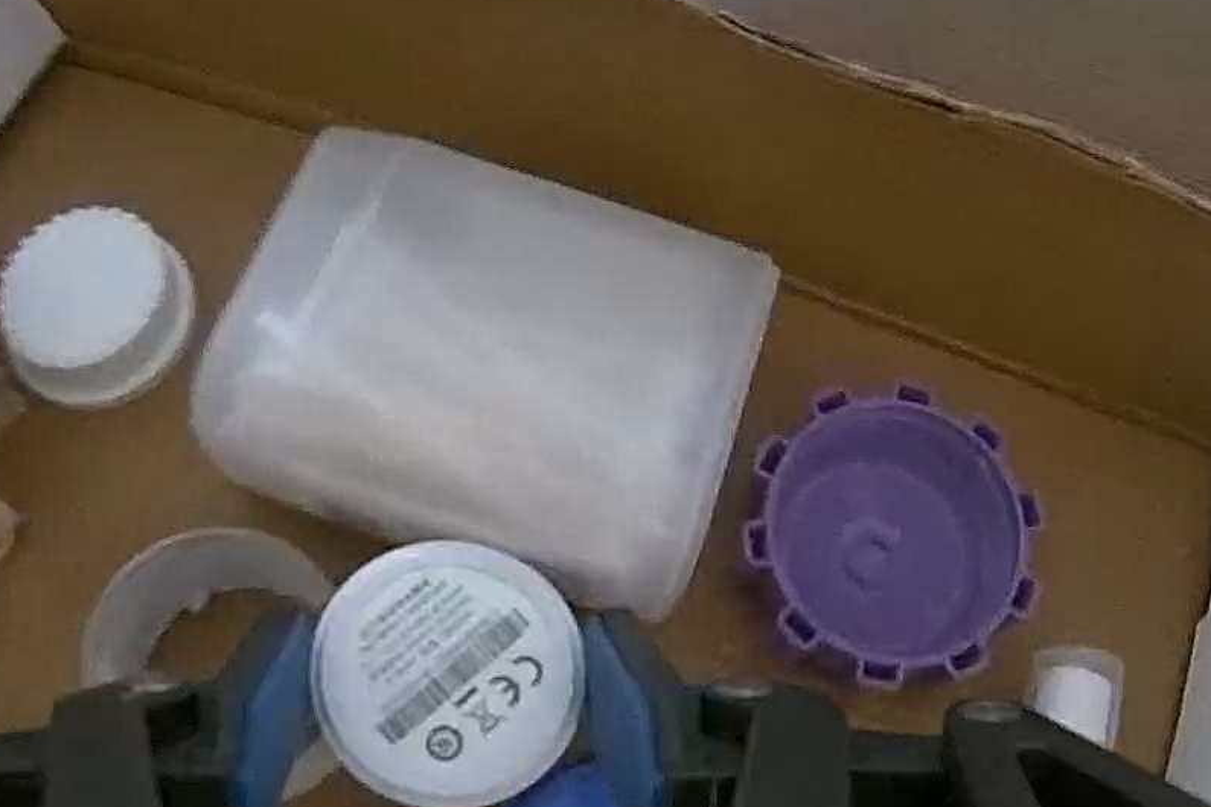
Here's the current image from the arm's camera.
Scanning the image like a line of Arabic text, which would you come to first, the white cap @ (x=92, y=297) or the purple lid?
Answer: the purple lid
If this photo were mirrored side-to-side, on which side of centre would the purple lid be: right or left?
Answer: left
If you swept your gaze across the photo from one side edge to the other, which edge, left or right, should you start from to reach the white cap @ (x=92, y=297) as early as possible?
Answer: left
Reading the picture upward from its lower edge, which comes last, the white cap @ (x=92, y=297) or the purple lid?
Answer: the white cap
